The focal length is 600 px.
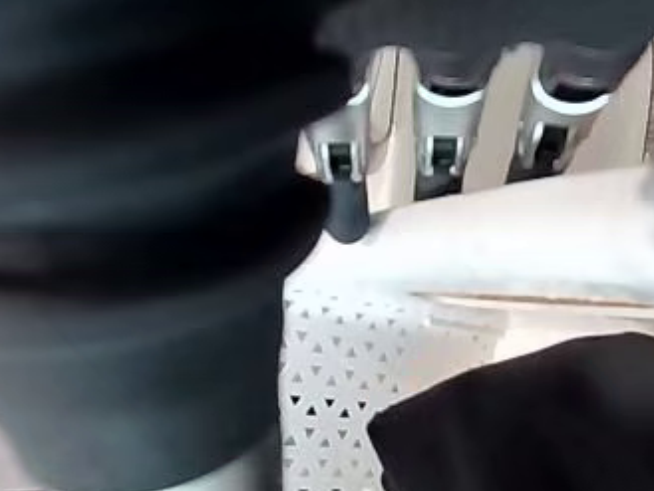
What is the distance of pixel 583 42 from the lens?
71 millimetres

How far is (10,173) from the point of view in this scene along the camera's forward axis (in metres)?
0.047

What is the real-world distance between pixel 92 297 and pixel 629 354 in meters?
0.178

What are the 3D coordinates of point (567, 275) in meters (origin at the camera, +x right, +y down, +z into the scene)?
(0.038, 0.004, 0.091)

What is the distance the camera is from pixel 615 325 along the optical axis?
0.230 meters

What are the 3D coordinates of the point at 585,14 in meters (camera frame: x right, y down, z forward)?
(0.028, -0.025, 0.066)

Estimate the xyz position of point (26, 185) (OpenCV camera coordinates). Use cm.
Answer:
(-2.1, -0.4, 4.7)

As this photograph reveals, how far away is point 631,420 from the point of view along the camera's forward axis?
169 mm

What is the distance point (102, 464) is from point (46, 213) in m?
0.029

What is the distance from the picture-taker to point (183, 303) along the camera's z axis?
5.4 cm

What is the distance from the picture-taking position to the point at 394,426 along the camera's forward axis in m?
0.210

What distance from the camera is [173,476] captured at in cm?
6.6

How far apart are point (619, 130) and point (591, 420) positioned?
643mm

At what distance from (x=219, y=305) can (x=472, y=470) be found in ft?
0.528

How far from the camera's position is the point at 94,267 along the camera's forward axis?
0.052 m

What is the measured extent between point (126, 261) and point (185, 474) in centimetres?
2.8

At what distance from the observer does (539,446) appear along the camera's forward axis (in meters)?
0.180

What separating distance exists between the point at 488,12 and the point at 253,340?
40 mm
